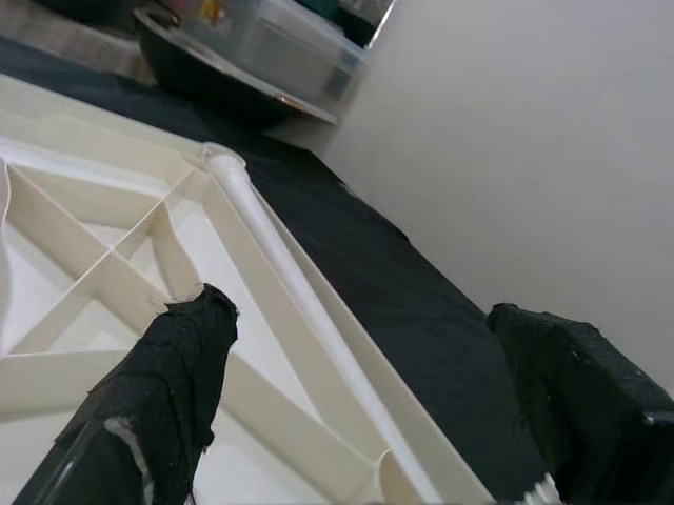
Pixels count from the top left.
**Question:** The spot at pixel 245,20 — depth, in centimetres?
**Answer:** 71.9

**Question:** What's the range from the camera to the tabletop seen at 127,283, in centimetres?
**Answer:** 23.9

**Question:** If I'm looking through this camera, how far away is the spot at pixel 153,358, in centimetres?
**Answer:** 6.8

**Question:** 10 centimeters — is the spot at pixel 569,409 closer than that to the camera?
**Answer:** yes

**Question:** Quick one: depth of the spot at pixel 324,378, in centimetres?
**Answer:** 26.3

